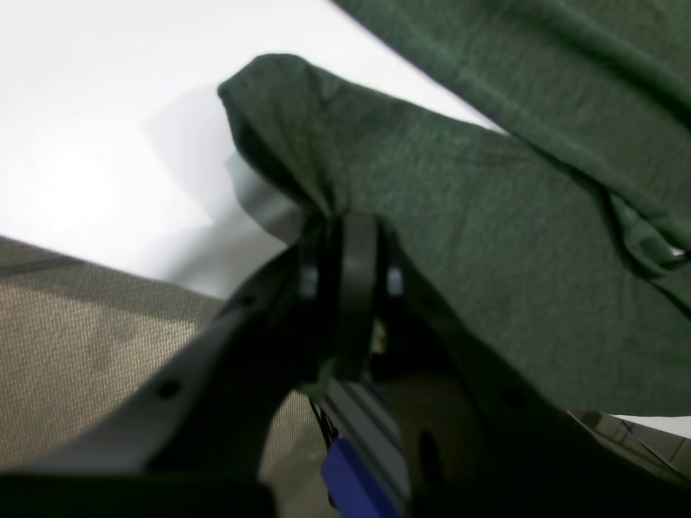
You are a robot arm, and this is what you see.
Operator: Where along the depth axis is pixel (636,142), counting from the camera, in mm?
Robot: 221 mm
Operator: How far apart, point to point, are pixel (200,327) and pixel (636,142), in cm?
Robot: 78.1 cm
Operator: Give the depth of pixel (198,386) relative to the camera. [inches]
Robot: 2.5 in
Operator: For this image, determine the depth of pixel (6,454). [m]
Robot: 0.721 m
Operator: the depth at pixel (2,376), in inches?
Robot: 27.4 in
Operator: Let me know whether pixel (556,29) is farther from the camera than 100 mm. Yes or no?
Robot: yes
